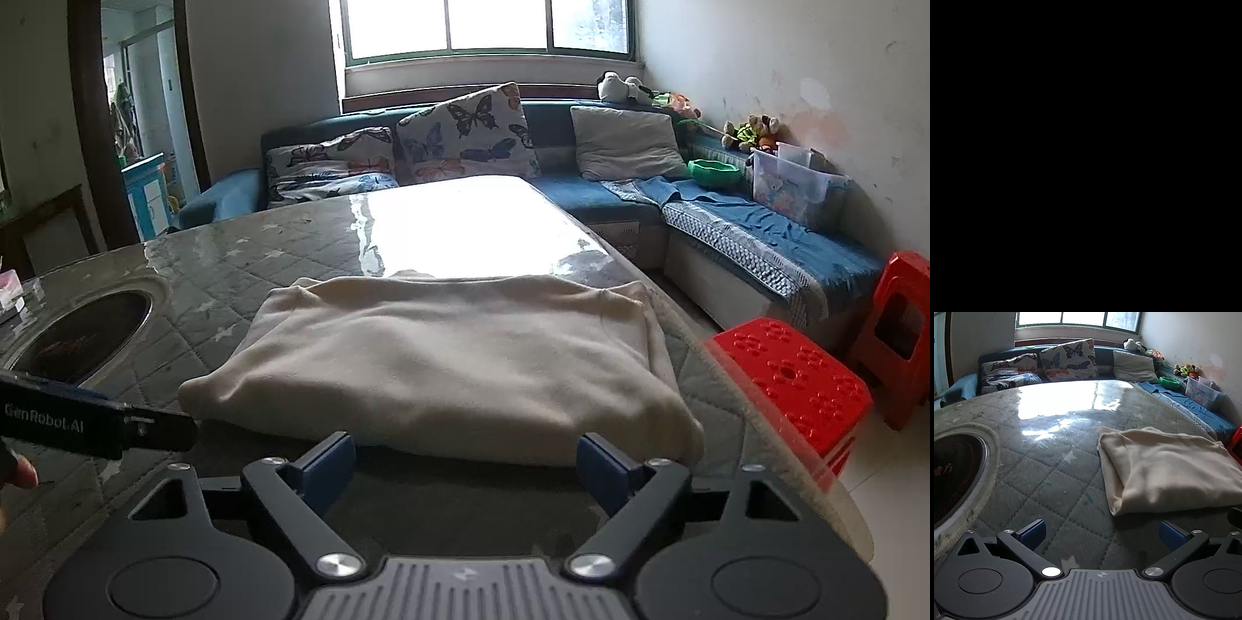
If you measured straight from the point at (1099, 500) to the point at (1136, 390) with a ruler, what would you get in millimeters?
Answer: 472 mm.
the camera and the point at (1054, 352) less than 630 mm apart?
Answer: Nope.
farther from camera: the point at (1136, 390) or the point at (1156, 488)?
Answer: The point at (1136, 390).
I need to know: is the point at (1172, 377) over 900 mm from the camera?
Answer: Yep.
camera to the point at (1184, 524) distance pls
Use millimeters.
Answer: 173 mm.
